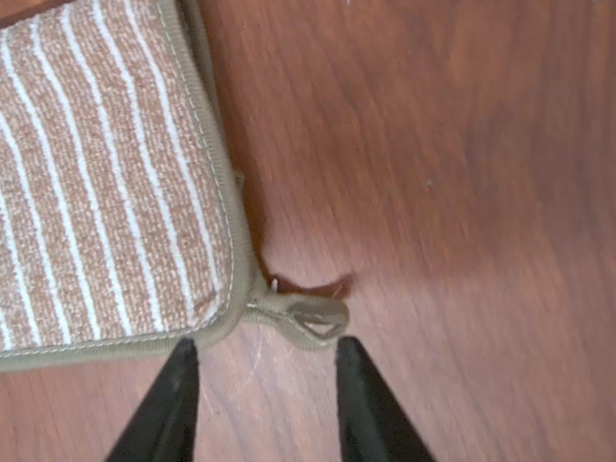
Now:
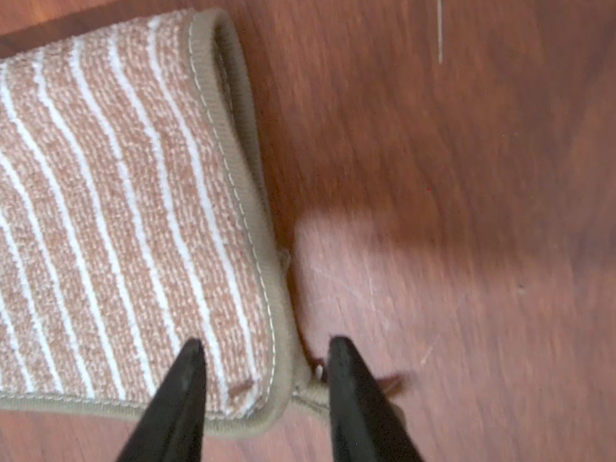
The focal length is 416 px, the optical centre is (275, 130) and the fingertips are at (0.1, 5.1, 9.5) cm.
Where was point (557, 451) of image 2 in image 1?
[480, 329]
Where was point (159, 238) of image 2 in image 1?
[132, 169]
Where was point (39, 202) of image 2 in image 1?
[28, 153]
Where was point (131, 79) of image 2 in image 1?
[111, 28]
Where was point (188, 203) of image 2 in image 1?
[157, 132]
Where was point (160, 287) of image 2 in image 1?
[133, 216]
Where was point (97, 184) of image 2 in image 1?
[79, 129]
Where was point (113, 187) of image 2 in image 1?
[93, 130]
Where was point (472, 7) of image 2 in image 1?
out of view
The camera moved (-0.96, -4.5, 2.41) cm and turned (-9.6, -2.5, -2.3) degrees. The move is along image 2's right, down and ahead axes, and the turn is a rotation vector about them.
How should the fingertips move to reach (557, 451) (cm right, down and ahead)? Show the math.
Match in image 1: (480, 329)
Lens distortion: small
Corrected for the turn = (480, 329) rotated by (9.6, 2.5, 2.3) degrees = (482, 260)
Shift in y = 260 - 451 = -191 px
Pixels from centre = 260 - 130 = 130 px
Depth = (focal length × move down - pixels from centre × move ahead) / shift = (416 × (-4.5) - 130 × 2.41) / (-191) = (-1872 - 313.3) / (-191) = -2185.3 / (-191) = 11.4 cm
Right of the camera ≈ 7.8 cm
Down from the camera ≈ 8.2 cm
Offset = (right, down, depth) - fingertips = (7.8, 8.2, 11.4) - (0.1, 5.1, 9.5) = (7.7, 3.1, 1.9) cm
Between the fingers? no
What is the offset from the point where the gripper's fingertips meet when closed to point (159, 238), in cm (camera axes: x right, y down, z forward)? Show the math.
Match in image 1: (132, 169)
Lens distortion: small
Corrected for the turn = (132, 169) rotated by (9.6, 2.5, 2.3) degrees = (152, 94)
Shift in y = 94 - 238 = -144 px
Pixels from centre = 94 - 130 = -36 px
Depth = (focal length × move down - pixels from centre × move ahead) / shift = (416 × (-4.5) - (-36) × 2.41) / (-144) = (-1872 - (-86.76)) / (-144) = -1785.24 / (-144) = 12.4 cm
Right of the camera ≈ -3.5 cm
Down from the camera ≈ 3.0 cm
Offset = (right, down, depth) - fingertips = (-3.5, 3.0, 12.4) - (0.1, 5.1, 9.5) = (-3.6, -2.1, 2.9) cm
Between the fingers? no
